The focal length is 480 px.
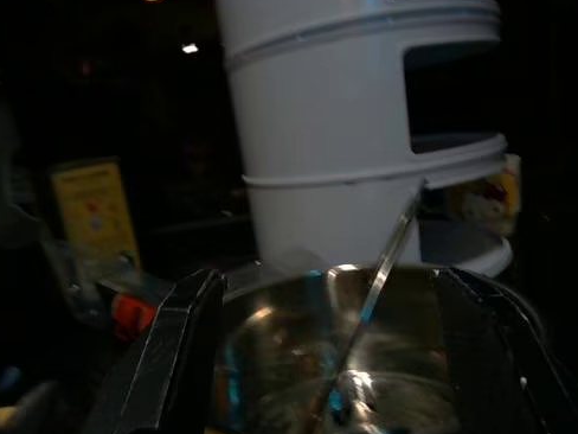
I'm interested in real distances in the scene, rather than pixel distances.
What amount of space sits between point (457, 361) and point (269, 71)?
0.307m

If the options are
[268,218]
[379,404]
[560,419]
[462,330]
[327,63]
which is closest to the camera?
[560,419]

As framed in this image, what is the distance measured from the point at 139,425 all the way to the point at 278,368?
184 millimetres

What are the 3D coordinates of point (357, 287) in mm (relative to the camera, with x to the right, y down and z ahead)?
(36, 37, 252)

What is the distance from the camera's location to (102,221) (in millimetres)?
476

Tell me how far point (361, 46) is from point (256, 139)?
0.356 feet

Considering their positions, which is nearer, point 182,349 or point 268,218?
point 182,349

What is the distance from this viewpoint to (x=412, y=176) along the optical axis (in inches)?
13.54

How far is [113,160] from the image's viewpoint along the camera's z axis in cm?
48.3

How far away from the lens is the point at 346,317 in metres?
0.252

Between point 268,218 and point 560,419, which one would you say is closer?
point 560,419

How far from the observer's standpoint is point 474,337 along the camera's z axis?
0.085 meters

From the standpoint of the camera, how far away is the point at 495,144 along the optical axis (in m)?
0.392

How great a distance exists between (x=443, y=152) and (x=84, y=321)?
0.323 m

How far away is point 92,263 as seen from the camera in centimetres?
42.3

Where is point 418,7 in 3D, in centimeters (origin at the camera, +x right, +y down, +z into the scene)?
(9.1, -14.6, 33.7)

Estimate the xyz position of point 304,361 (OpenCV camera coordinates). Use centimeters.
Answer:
(0.8, 7.4, 24.7)

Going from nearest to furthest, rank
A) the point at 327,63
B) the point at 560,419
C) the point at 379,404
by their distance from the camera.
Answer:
the point at 560,419 → the point at 379,404 → the point at 327,63

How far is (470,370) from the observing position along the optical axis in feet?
0.282

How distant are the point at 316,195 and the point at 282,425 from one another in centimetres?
18.1

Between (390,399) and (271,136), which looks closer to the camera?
(390,399)

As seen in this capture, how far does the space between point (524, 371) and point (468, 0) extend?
1.156ft

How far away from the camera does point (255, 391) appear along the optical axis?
22.9cm
